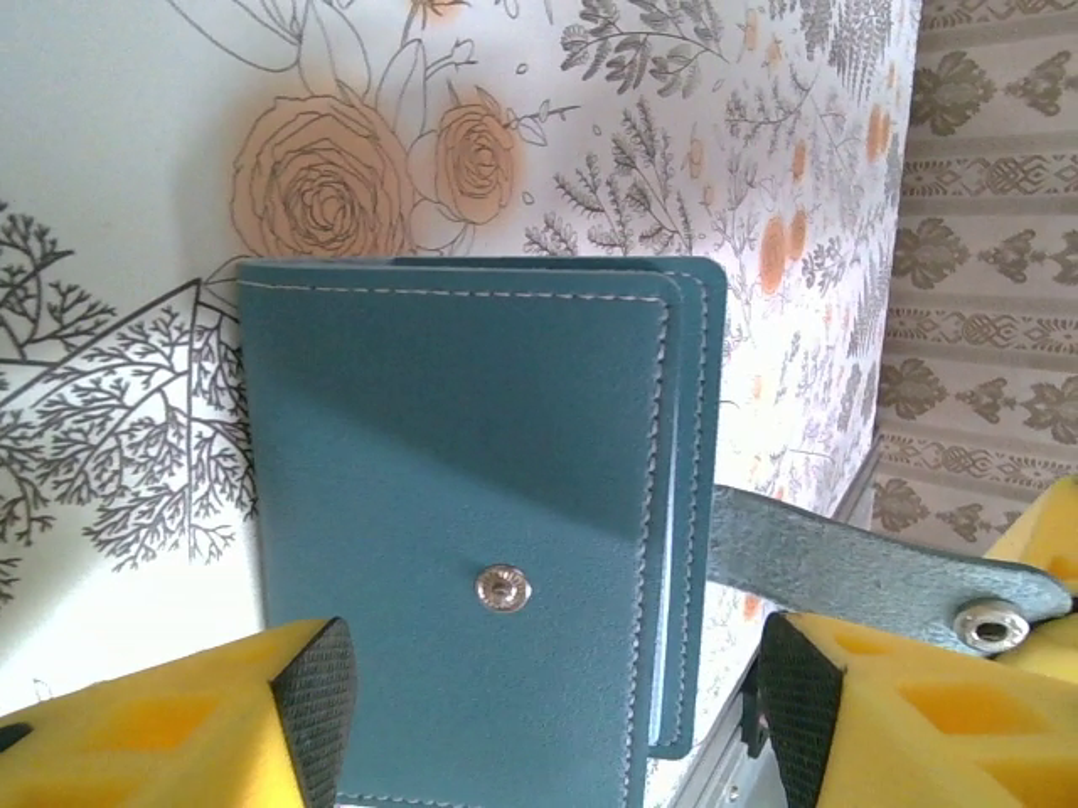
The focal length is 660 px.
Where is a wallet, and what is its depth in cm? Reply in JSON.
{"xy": [484, 430], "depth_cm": 10.5}
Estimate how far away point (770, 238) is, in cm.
32.1
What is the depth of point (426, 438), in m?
0.107
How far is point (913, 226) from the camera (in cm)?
62.9
